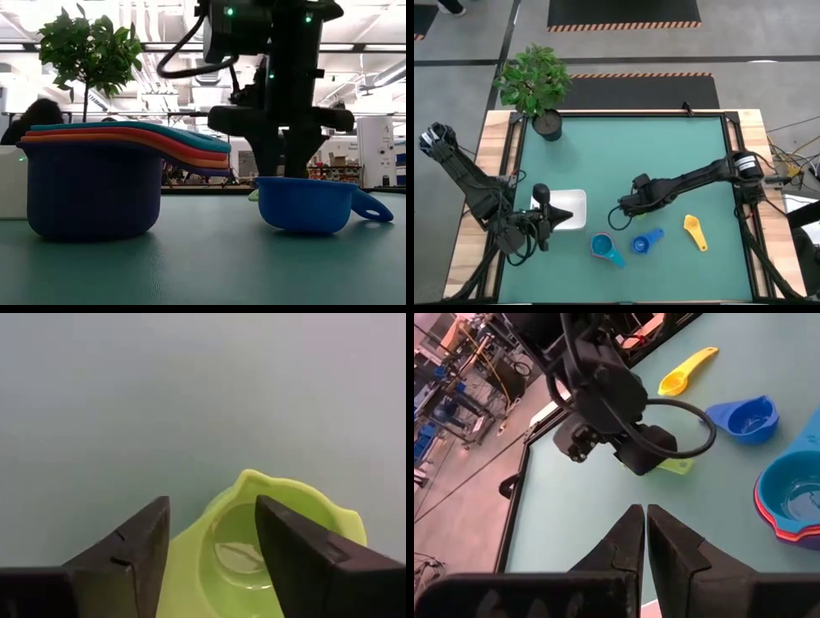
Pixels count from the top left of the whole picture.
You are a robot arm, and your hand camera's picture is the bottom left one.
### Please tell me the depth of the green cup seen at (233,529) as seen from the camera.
13.8 centimetres

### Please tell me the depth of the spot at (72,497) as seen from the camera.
13.8 centimetres

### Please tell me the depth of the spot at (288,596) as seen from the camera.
8.0 centimetres

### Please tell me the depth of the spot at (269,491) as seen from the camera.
12.3 centimetres

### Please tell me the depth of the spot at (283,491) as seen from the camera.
12.3 centimetres

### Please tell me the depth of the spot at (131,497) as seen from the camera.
14.2 centimetres

